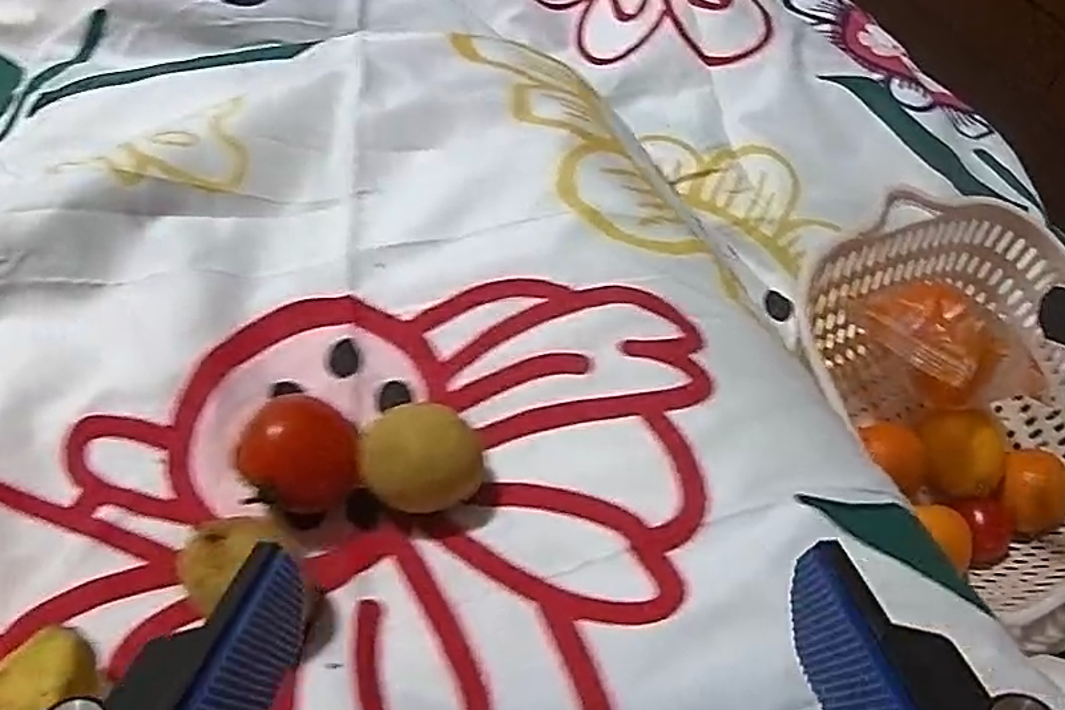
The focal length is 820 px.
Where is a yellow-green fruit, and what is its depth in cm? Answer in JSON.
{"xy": [420, 459], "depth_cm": 18.4}
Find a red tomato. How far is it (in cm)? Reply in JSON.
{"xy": [298, 452], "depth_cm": 17.8}
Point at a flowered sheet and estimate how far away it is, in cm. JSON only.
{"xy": [418, 113], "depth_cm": 27.8}
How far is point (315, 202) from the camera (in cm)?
25.0
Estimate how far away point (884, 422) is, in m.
0.312
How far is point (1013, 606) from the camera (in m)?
0.251
